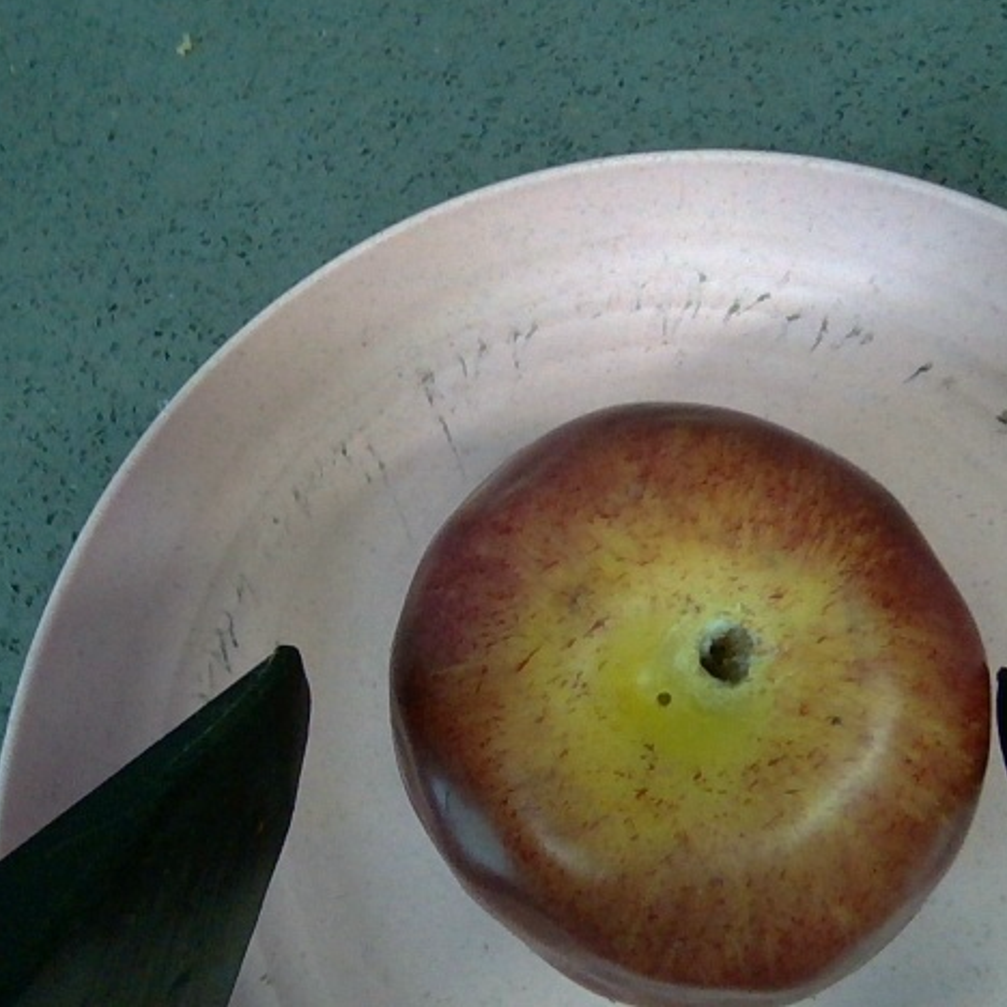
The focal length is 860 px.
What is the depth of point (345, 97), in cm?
24.3
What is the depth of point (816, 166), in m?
0.168
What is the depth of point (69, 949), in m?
0.061
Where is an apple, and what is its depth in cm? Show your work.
Pixel: (689, 674)
Endpoints: (464, 504), (919, 902)
Size in pixels = sqrt((919 - 464)^2 + (902 - 504)^2) = 605 px
Real size: about 6.5 cm
Depth = focal length * real size / size in pixels = 860 * 6.5 / 605 = 9.2 cm
